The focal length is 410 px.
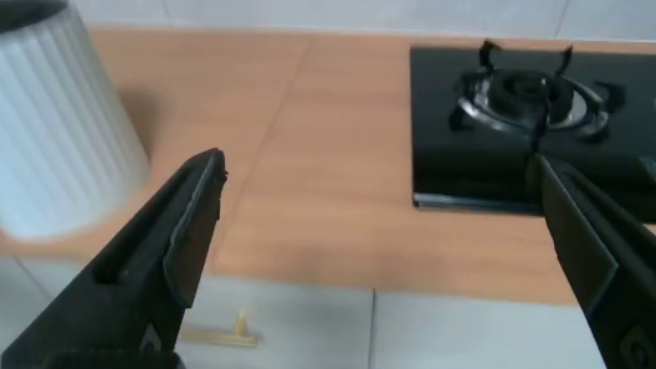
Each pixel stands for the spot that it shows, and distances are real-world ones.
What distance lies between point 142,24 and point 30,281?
22.91 inches

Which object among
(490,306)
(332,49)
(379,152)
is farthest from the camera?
(332,49)

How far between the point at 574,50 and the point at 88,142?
787 mm

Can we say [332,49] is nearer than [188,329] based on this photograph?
No

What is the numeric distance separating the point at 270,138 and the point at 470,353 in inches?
13.99

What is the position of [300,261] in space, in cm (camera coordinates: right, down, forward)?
(-2.6, 7.2, 38.5)

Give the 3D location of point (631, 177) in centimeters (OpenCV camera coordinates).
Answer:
(35.7, -0.9, 45.6)

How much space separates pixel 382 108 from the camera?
57.3 centimetres

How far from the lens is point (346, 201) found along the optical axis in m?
0.44

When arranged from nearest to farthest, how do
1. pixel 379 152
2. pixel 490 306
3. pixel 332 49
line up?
pixel 490 306
pixel 379 152
pixel 332 49

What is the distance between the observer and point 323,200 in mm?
442

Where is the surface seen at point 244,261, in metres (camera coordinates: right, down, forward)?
(-0.078, 0.072, 0.388)

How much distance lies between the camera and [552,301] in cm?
34.8

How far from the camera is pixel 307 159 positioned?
49.4 cm

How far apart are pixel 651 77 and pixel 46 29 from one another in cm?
80.5

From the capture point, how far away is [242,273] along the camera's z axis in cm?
37.8

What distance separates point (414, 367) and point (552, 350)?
0.17 metres

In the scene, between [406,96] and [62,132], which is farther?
[406,96]

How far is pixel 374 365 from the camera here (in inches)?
20.93

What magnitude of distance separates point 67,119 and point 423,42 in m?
0.58

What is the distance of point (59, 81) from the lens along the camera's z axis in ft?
1.22

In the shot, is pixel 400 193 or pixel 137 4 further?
pixel 137 4

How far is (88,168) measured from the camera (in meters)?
0.42
